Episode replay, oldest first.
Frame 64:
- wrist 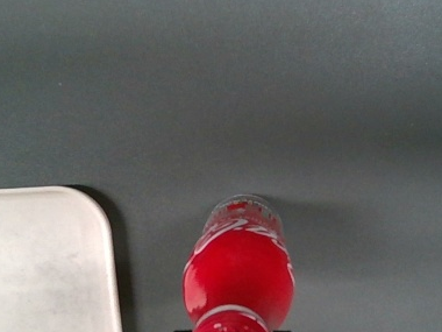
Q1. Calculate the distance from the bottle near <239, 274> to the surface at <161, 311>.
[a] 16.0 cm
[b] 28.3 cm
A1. a

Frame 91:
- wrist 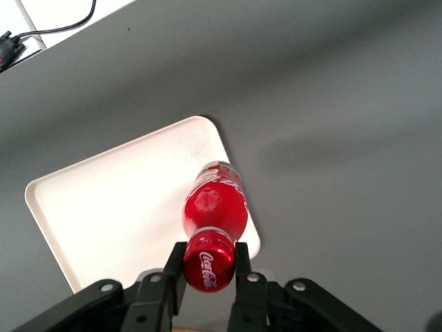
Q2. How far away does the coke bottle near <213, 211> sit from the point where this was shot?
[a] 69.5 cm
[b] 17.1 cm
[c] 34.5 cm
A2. b

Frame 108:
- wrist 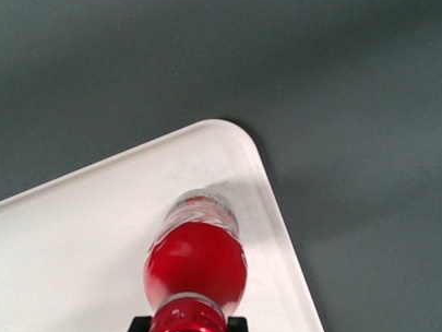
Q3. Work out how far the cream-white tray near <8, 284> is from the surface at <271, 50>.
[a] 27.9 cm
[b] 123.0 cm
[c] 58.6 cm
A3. a

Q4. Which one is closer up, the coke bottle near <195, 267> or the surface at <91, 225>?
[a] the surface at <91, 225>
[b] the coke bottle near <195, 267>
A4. b

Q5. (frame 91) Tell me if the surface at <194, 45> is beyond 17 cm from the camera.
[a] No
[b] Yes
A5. b

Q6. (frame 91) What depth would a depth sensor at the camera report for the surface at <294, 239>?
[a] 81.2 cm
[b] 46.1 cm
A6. b

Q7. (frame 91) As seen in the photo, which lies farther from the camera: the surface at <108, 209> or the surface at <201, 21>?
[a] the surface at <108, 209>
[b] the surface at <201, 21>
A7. a

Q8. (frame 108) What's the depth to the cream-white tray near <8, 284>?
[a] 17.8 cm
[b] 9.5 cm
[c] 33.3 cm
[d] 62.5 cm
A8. c

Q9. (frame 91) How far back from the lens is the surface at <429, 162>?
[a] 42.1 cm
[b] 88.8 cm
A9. a

